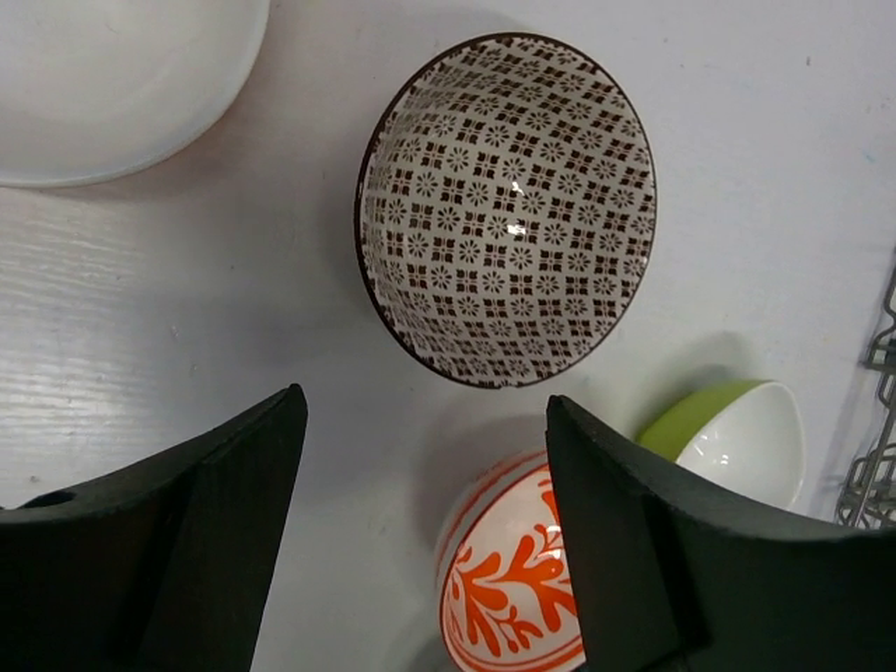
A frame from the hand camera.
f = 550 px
[INFO] estimated depth of the patterned bowl at (506,206) (meters): 0.23
[INFO] the patterned bowl at (506,206) lateral side: right
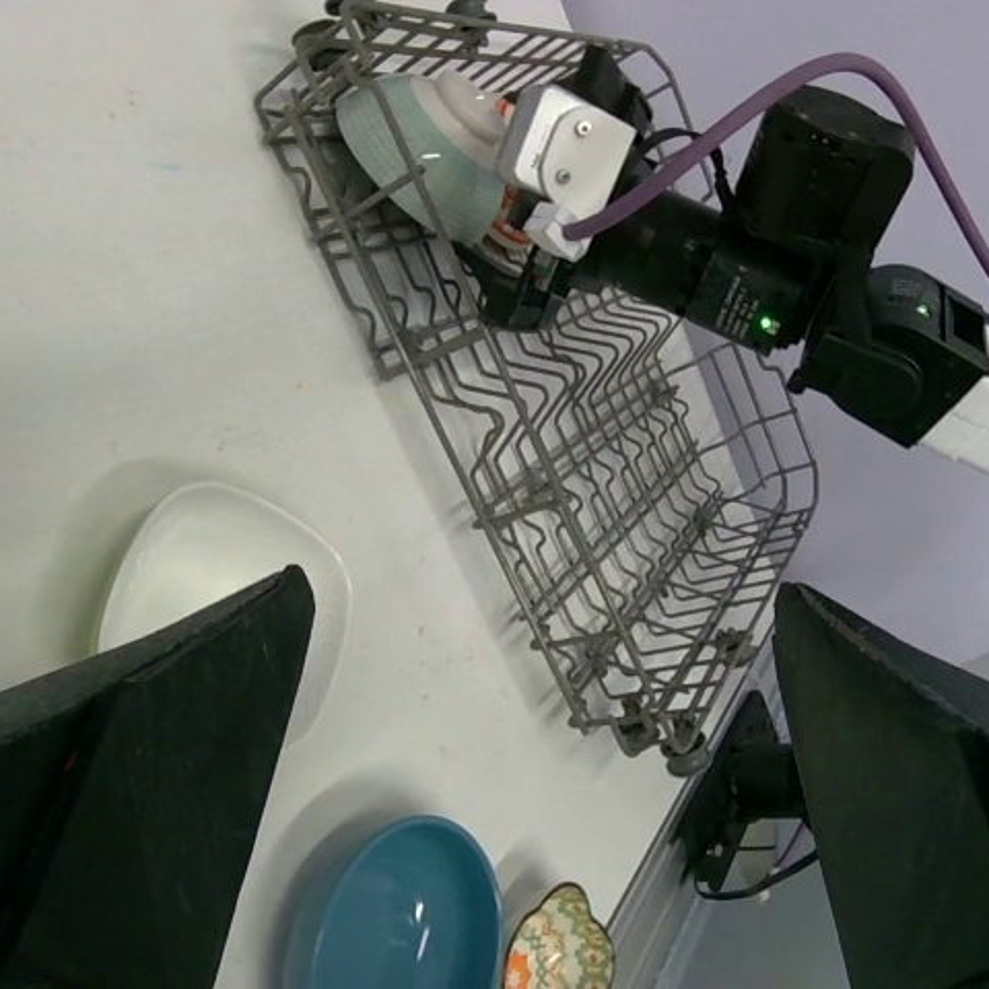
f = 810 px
[INFO] estimated depth of the blue bowl at (402,915) (meters): 0.40
[INFO] the blue bowl at (402,915) lateral side: left
